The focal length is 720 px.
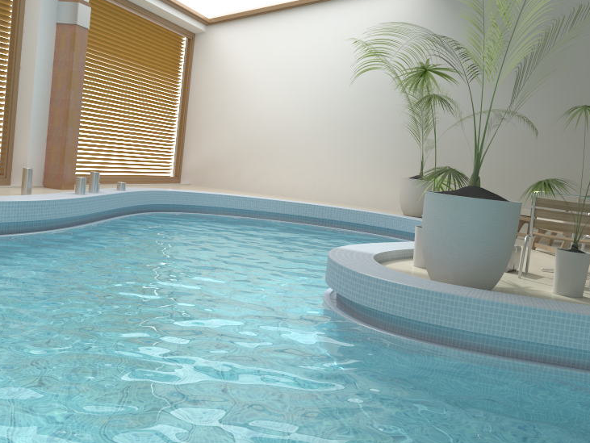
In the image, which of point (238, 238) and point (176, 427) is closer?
point (176, 427)

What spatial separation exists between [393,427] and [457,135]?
35.2 feet

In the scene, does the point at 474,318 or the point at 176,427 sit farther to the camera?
the point at 474,318

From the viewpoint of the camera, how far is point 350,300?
5006mm

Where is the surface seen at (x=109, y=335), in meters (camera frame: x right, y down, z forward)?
(-0.97, 0.60, 3.76)

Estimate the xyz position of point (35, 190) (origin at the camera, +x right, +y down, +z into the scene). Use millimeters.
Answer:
(-3266, -386, 8979)

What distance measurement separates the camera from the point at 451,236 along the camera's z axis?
15.5ft

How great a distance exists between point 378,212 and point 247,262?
15.3 ft

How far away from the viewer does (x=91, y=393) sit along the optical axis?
2885 millimetres

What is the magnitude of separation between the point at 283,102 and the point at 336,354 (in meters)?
10.4

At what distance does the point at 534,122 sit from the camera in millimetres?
12663

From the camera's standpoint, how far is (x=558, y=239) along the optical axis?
5.93 m

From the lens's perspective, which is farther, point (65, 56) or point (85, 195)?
point (65, 56)

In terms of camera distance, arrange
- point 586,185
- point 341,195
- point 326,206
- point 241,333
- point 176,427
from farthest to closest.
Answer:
point 341,195
point 586,185
point 326,206
point 241,333
point 176,427

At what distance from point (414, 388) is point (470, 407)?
0.96ft

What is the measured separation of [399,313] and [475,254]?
695mm

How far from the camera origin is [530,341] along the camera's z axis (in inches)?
167

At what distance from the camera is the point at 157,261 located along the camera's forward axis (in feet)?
20.5

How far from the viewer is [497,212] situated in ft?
15.3

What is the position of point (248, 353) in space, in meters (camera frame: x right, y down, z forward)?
(-0.24, 0.68, 3.72)

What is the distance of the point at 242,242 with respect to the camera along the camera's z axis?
324 inches

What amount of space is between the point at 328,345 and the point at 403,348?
473 millimetres

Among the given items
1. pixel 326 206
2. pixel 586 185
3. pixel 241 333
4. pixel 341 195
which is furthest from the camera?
pixel 341 195
